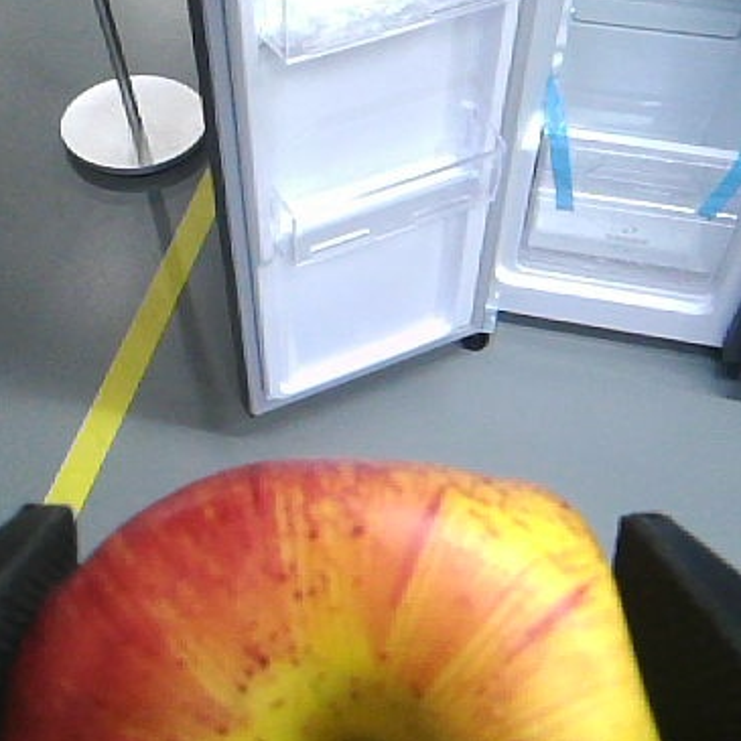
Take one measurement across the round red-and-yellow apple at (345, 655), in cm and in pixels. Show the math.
True size ≈ 5.8 cm
Edges: (19, 655), (632, 655)
Apparent size = 632 − 19 = 613 px
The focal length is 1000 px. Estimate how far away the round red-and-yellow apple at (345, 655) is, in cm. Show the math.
Distance from the camera = focal length × true size ÷ apparent size = 1000 × 5.8 ÷ 613 = 9.5 cm
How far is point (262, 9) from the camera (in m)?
0.92
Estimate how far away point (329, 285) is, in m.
1.30
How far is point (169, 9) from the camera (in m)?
2.22
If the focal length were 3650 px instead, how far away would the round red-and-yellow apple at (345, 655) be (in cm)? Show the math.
Distance from the camera = focal length × true size ÷ apparent size = 3650 × 5.8 ÷ 613 = 34.5 cm
